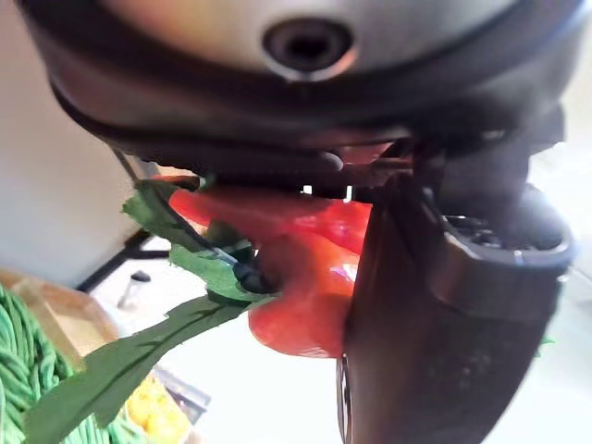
### From the camera's point of view, is the surface at (181, 209) more than 5.7 inches away? True or false?
False

### Is the surface at (77, 98) in excess of 3 inches from the lens? True or false?
False

### Order the surface at (552, 85) and the surface at (31, 345) by distance to the camera: which is closest?
The surface at (552, 85)

### Looking at this photo, is the surface at (18, 405) or the surface at (383, 405) farther from where the picture was taken?
The surface at (18, 405)

